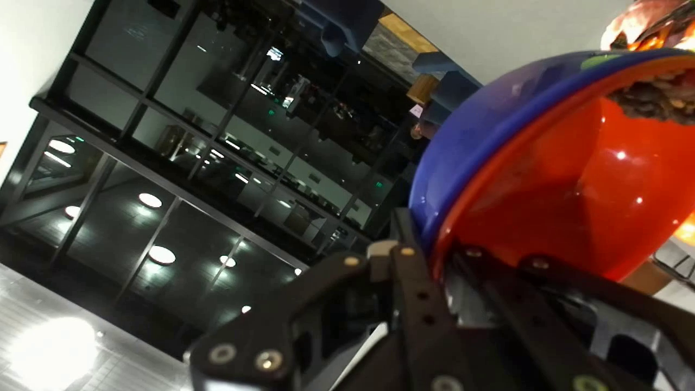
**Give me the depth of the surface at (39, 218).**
17.5 ft

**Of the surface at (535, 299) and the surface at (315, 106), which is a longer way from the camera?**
the surface at (315, 106)

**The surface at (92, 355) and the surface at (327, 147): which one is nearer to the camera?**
the surface at (92, 355)

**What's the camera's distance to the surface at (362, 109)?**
19.6 ft

